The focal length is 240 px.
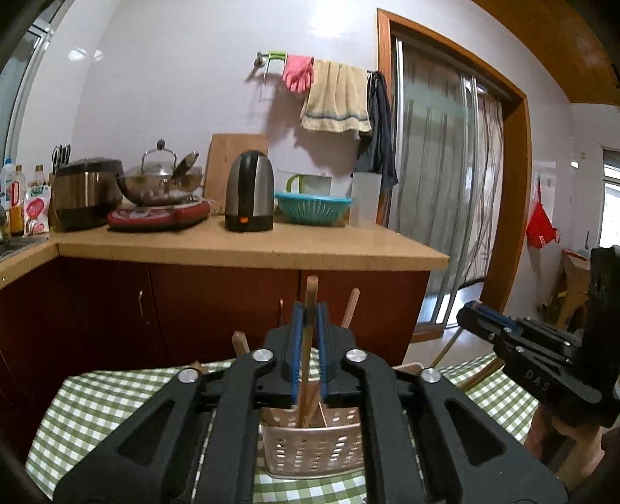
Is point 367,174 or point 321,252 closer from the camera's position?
point 321,252

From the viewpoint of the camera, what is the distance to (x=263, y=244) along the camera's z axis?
0.551m

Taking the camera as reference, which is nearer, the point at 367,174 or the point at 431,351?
the point at 367,174

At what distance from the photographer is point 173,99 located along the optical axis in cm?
81.5

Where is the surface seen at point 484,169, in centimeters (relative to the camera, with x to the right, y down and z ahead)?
(142.9, -66.0, 149.1)

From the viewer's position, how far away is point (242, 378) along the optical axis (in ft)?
0.207

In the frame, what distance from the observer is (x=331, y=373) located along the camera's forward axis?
71mm

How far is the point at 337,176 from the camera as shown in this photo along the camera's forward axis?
1057mm

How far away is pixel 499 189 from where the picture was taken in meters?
1.569

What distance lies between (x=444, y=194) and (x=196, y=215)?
1554 mm

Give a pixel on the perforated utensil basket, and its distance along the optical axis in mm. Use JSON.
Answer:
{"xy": [313, 445], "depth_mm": 168}

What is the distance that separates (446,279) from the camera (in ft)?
5.017

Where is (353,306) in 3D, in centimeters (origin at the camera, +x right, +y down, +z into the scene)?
(4.2, 5.5, 22.4)

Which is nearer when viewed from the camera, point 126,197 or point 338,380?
point 338,380

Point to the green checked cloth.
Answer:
[100, 407]

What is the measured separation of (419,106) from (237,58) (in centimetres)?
117.9

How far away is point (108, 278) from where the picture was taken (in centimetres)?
45.1

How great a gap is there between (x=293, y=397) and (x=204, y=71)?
1255 mm

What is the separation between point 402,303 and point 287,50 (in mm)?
1184
